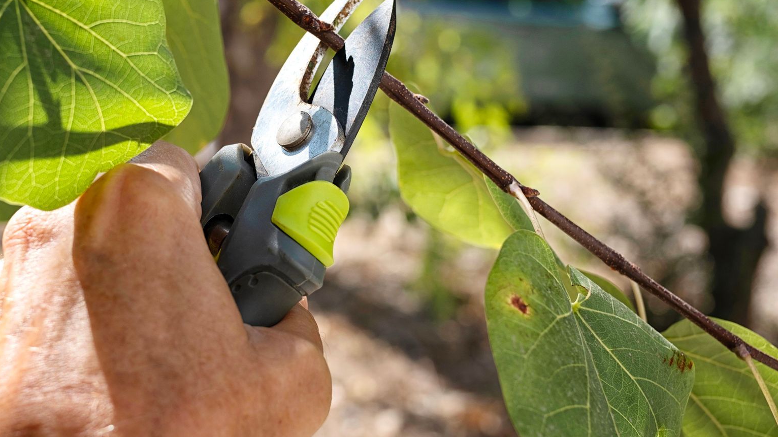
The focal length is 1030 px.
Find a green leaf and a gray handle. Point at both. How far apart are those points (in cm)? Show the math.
Green leaf: at (53, 65), depth ≈ 26.1 cm
Gray handle: at (255, 236), depth ≈ 28.4 cm
Offset across the image ≈ 6.8 cm
Depth offset = 28.4 - 26.1 = 2.3 cm
Straight-line distance = √(offset across the image² + depth offset²) = √(6.8² + 2.3²) = 7.2 cm
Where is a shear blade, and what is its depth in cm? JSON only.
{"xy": [293, 99], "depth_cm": 32.1}
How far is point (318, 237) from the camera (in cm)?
27.6
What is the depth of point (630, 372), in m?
0.263
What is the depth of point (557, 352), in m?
0.242
